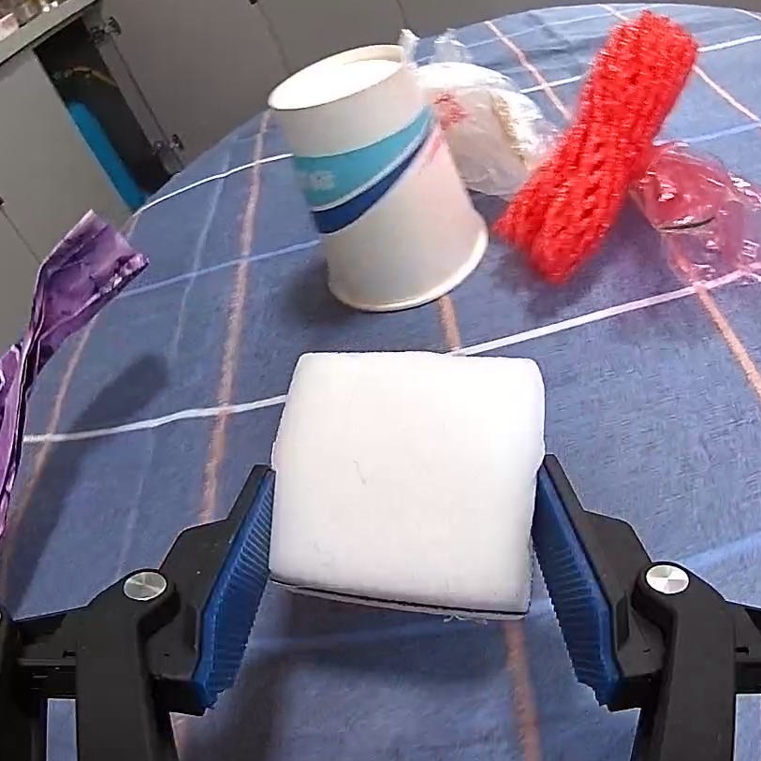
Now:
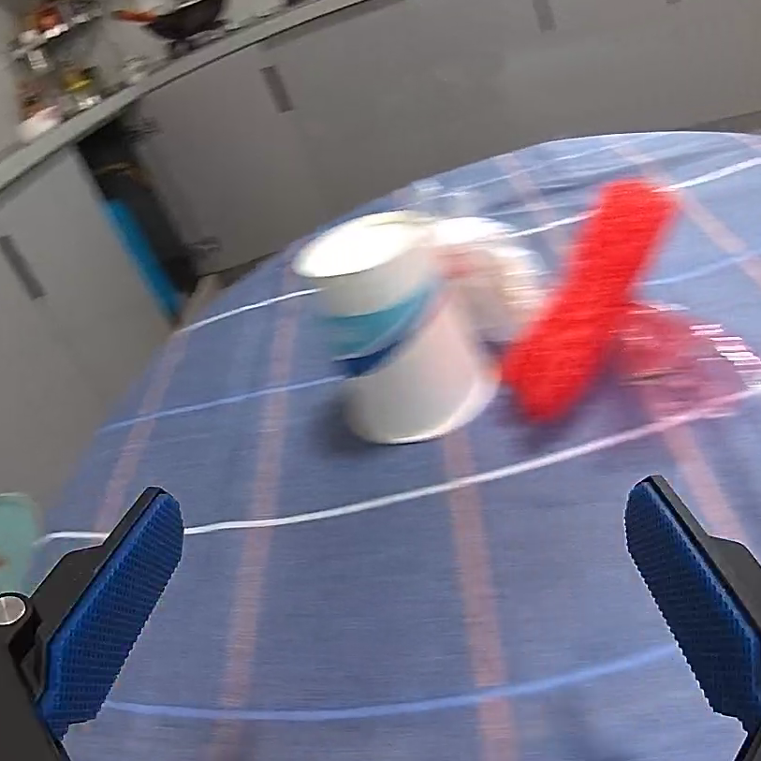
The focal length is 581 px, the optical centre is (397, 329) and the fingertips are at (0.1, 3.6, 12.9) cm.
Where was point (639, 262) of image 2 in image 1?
[657, 103]
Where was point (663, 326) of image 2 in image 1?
[690, 172]
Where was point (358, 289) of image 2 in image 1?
[338, 122]
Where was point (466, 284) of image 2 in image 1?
[458, 131]
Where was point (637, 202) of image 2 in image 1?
[654, 37]
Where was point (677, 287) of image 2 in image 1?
[695, 147]
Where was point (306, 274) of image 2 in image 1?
[277, 108]
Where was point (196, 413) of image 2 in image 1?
[154, 292]
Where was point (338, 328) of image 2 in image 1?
[315, 171]
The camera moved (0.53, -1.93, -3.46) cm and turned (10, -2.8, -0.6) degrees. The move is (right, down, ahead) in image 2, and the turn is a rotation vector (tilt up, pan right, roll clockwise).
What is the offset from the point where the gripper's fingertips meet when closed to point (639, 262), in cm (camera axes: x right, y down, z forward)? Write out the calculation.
Same point in image 1: (657, 103)
Lens distortion: too large to triangulate
Depth ≈ 22.2 cm
Right of the camera ≈ 9.9 cm
Down from the camera ≈ -2.7 cm
Offset = (right, down, depth) − fingertips = (9.9, -2.7, 22.2) − (0.1, 3.6, 12.9) = (9.8, -6.3, 9.3) cm
Between the fingers? no
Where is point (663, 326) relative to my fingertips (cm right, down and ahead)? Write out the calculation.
Same point in image 1: (690, 172)
Lens distortion: too large to triangulate
Depth ≈ 20.2 cm
Right of the camera ≈ 10.0 cm
Down from the camera ≈ -0.1 cm
Offset = (right, down, depth) − fingertips = (10.0, -0.1, 20.2) − (0.1, 3.6, 12.9) = (9.9, -3.7, 7.3) cm
Between the fingers? no
